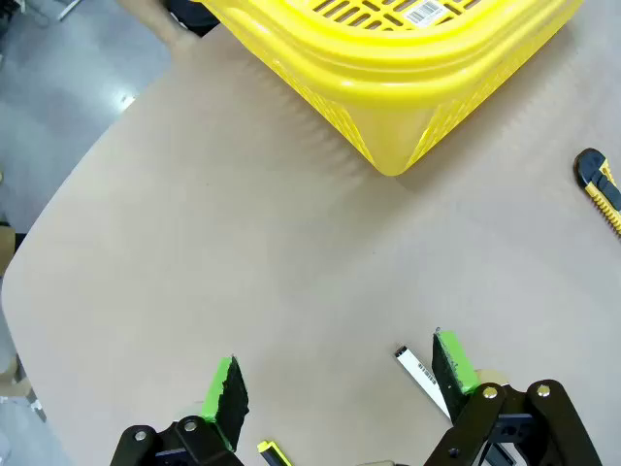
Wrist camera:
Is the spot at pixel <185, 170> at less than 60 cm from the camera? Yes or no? yes
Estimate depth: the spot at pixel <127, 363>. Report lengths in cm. 27.2 cm
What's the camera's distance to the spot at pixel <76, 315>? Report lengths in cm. 29.4 cm
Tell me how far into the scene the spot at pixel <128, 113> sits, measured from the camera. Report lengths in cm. 31.0 cm
